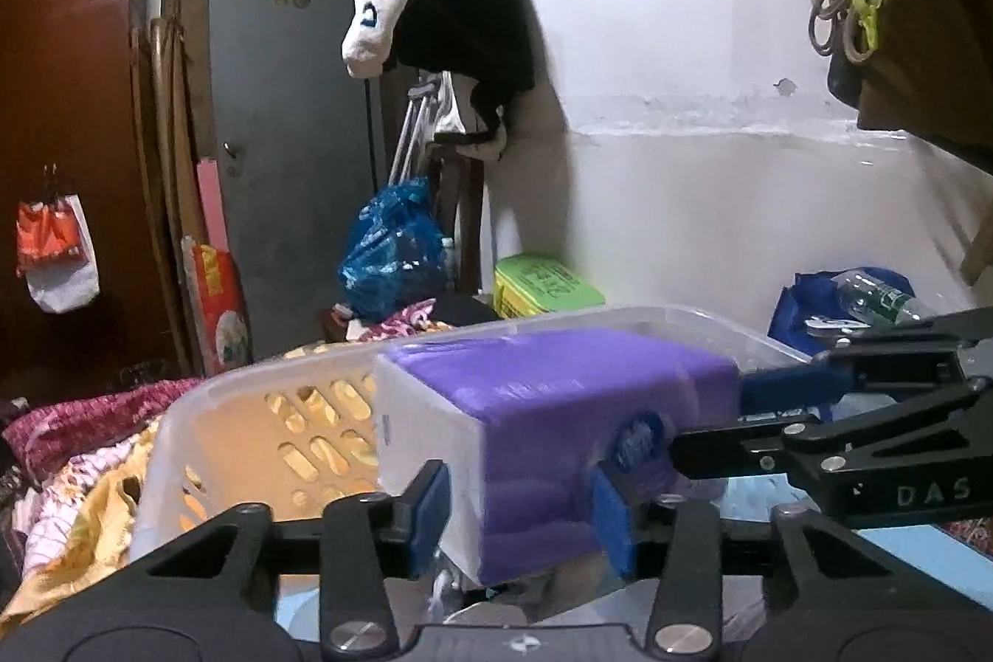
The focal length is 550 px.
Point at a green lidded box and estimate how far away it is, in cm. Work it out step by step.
Position in the image: (546, 286)
Edges: (492, 290), (581, 277)
Apparent size = sqrt((581 - 492)^2 + (290 - 277)^2) = 90 px
True size ≈ 20.2 cm
Distance from the camera = focal length * true size / apparent size = 550 * 20.2 / 90 = 123.4 cm
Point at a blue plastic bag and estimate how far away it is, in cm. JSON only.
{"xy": [391, 249], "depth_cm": 145.3}
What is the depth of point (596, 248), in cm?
119.3
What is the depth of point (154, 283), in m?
1.809
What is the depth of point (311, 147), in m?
2.278
